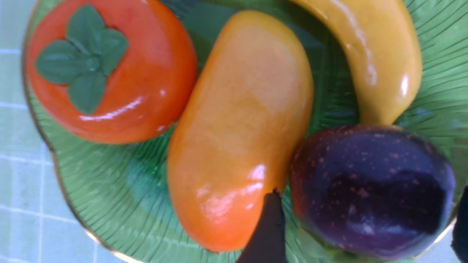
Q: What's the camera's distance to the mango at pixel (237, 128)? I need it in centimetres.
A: approximately 13.9 cm
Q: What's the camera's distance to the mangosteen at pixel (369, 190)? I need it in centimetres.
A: approximately 10.6 cm
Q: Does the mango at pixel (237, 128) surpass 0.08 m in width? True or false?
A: false
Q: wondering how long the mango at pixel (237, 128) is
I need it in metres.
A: approximately 0.104 m
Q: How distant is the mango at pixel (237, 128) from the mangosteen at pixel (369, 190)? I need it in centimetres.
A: approximately 5.7 cm
